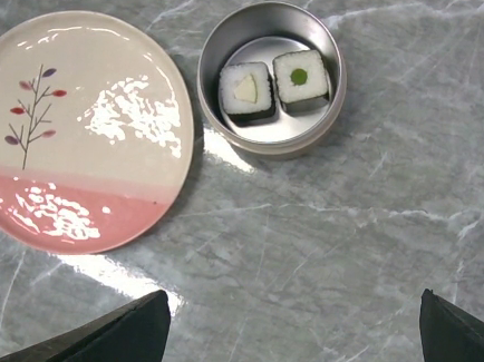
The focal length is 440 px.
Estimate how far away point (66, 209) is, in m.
0.379
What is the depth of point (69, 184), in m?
0.379
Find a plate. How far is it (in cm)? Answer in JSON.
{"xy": [70, 128], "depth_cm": 37.9}
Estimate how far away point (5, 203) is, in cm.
37.9
